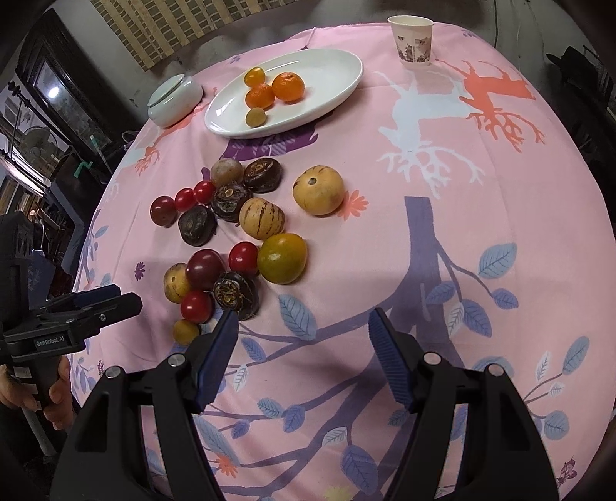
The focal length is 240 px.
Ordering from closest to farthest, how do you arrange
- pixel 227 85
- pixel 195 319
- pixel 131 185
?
pixel 195 319 < pixel 227 85 < pixel 131 185

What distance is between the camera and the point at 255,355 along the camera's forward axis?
185 mm

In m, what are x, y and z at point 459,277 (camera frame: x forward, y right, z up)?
(0.158, 0.122, -0.020)

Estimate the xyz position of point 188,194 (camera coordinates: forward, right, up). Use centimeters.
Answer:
(26.6, -14.7, 7.3)

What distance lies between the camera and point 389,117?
0.236 meters

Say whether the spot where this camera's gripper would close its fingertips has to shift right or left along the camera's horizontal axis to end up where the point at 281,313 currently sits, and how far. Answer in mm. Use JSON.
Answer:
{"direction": "left", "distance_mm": 21}

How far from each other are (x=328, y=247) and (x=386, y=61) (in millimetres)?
348

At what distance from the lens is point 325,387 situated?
159 mm

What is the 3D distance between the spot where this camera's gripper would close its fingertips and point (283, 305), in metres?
0.068

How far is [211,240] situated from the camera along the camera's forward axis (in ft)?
0.820

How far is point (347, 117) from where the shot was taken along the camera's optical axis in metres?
0.255

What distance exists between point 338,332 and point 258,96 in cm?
31.9

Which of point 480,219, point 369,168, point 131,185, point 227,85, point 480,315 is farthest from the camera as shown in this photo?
point 131,185

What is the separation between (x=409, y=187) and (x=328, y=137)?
0.113m

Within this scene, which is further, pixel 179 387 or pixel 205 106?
pixel 205 106

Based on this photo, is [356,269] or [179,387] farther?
[356,269]

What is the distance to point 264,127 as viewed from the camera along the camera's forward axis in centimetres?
24.1

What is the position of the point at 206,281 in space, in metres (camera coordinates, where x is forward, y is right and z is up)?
(0.200, -0.089, -0.027)

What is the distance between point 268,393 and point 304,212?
6.56 inches

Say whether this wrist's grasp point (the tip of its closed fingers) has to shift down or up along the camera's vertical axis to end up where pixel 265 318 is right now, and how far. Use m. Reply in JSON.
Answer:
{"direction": "down", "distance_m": 0.020}

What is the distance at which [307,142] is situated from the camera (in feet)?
0.845

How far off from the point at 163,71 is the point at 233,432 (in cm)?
149.4

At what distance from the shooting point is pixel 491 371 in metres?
0.059

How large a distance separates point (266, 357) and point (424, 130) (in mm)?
278

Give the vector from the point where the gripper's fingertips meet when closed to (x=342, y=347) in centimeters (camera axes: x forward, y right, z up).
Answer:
(3.9, 2.7, -3.5)

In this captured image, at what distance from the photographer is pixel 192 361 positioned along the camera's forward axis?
0.075 metres

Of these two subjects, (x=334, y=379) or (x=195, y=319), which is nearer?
(x=334, y=379)
